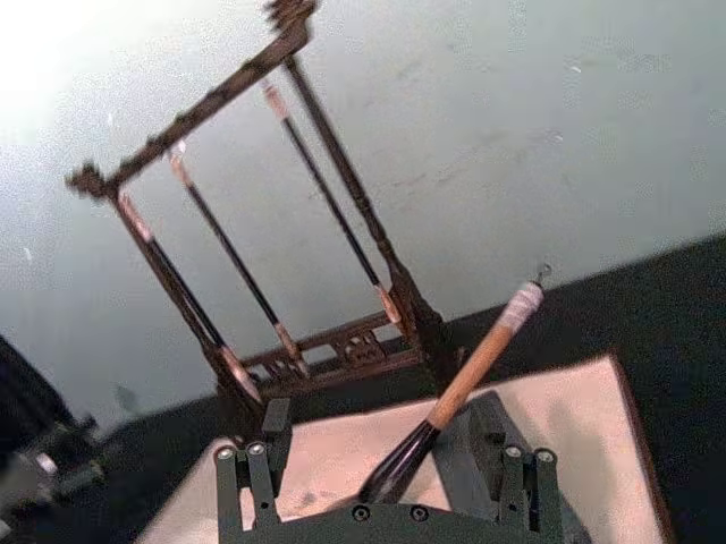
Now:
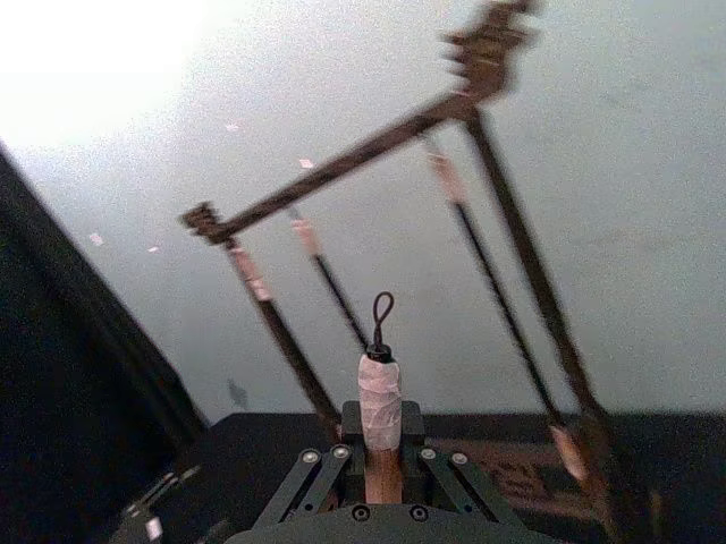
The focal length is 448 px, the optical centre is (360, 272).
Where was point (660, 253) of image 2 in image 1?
[450, 184]
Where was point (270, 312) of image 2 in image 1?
[155, 251]
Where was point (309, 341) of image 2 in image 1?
hidden
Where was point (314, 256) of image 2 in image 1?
[187, 186]
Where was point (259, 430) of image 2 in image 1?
[150, 422]
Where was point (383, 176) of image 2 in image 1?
[247, 148]
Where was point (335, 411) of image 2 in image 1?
[218, 335]
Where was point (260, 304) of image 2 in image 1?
[146, 246]
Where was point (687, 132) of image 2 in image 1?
[449, 94]
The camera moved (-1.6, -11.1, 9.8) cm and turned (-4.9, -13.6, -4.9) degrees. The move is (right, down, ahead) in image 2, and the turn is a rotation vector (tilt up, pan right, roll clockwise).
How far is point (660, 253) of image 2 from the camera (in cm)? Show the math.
In image 1: (450, 184)
Lens distortion: small
Without the rotation = (450, 184) rotated by (4.9, 13.6, 4.9) degrees = (582, 148)
Shift in y = 148 − 253 = -105 px
Pixels from centre = 148 − 272 = -124 px
Depth = (focal length × move down − pixels from centre × move ahead) ÷ shift = (448 × (-11.1) − (-124) × 9.8) ÷ (-105) = (-4972.8 − (-1215.2)) ÷ (-105) = -3757.6 ÷ (-105) = 35.8 cm
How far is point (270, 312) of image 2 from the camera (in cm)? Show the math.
In image 1: (155, 251)
Lens distortion: small
Without the rotation = (155, 251) rotated by (4.9, 13.6, 4.9) degrees = (276, 203)
Shift in y = 203 − 312 = -109 px
Pixels from centre = 203 − 272 = -69 px
Depth = (focal length × move down − pixels from centre × move ahead) ÷ shift = (448 × (-11.1) − (-69) × 9.8) ÷ (-109) = (-4972.8 − (-676.2)) ÷ (-109) = -4296.6 ÷ (-109) = 39.4 cm
